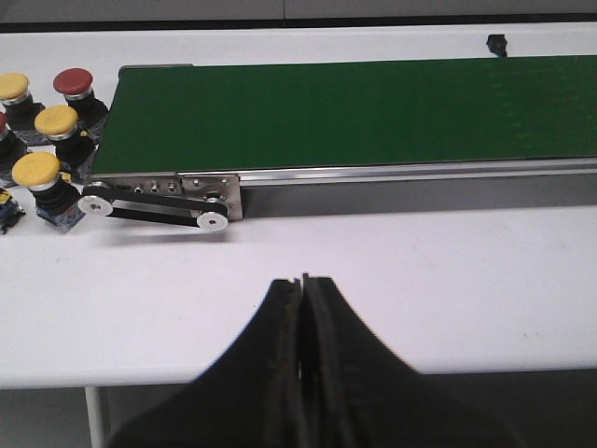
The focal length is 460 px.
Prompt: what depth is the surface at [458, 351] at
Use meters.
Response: Approximately 0.37 meters.

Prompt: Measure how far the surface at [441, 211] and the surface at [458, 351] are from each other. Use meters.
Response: About 0.14 meters apart.

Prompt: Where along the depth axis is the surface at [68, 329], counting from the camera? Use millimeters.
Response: Maybe 385 millimeters.

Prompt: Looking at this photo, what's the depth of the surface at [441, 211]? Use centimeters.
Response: The camera is 46 centimeters from the surface at [441, 211].

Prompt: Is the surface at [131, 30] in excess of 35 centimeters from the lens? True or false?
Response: true

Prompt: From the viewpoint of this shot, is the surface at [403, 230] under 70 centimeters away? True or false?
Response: true

